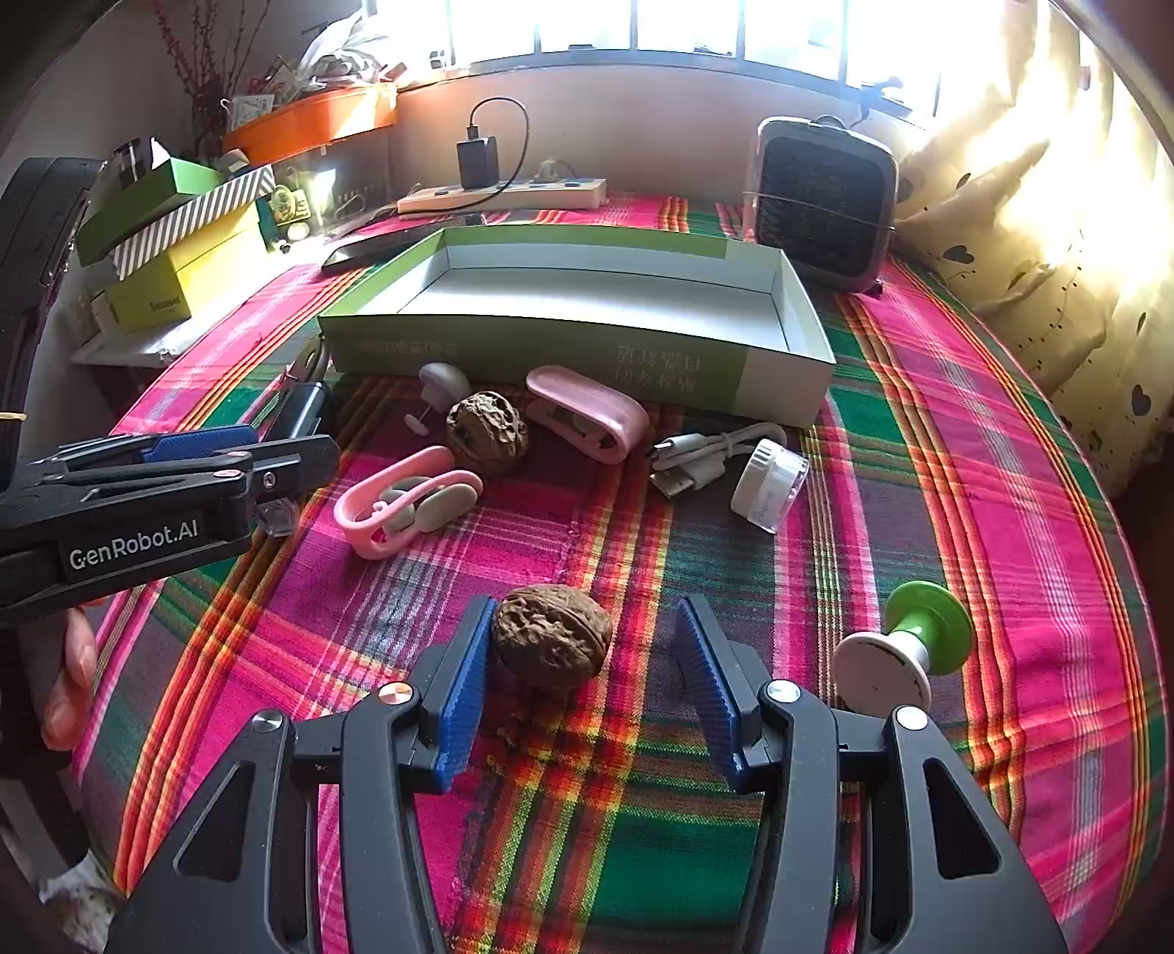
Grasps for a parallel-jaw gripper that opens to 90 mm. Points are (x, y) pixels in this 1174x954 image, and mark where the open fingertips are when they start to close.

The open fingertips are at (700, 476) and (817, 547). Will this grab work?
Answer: Yes

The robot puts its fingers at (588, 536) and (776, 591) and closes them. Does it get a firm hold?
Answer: No

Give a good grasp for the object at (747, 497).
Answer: [[710, 478], [814, 532]]

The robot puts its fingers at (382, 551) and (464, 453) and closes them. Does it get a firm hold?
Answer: No

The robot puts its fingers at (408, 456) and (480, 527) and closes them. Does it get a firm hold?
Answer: Yes

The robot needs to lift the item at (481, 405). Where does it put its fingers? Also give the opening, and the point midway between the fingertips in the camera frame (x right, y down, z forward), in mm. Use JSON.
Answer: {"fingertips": [[401, 446], [487, 547]], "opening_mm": 63, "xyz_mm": [-51, -1, 152]}

